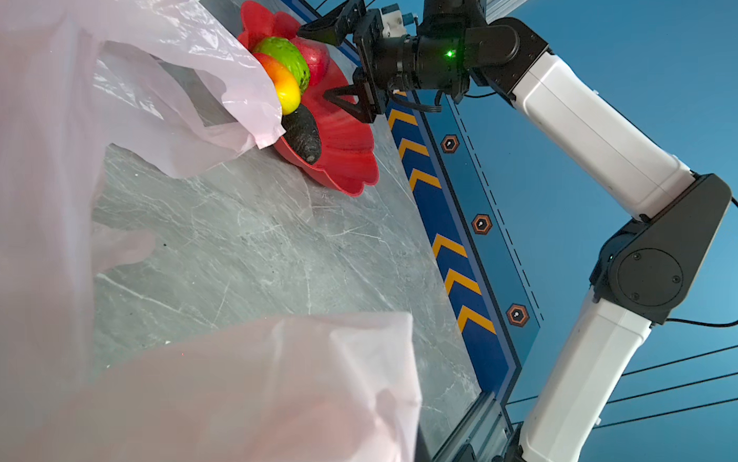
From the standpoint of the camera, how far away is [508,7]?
0.760m

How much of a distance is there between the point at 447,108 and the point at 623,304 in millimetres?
637

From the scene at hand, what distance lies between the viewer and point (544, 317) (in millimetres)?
696

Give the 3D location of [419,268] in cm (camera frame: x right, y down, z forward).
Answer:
(9.8, 6.6, 66.4)

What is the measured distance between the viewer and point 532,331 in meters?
0.706

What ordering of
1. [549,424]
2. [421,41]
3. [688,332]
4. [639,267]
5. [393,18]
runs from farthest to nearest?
[688,332] > [393,18] > [421,41] > [549,424] > [639,267]

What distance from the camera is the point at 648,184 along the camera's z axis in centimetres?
30.3

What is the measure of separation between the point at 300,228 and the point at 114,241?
0.633ft

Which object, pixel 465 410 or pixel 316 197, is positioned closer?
pixel 316 197

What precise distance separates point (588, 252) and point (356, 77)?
1.794ft

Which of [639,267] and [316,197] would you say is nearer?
[639,267]

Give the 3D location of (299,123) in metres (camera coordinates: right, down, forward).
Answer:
(-0.075, -0.112, 0.405)

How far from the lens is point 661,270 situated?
0.288 meters

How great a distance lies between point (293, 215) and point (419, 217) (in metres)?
0.400

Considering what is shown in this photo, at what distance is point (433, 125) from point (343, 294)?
55.8cm

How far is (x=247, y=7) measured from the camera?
1.383ft

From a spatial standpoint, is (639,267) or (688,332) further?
(688,332)

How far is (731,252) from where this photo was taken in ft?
1.761

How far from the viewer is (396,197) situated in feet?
2.318

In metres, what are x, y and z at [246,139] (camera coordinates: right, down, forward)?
(-0.108, -0.077, 0.329)

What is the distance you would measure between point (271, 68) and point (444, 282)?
22.64 inches

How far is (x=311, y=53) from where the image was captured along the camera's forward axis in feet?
1.559

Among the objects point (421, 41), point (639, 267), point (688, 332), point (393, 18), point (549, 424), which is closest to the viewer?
point (639, 267)
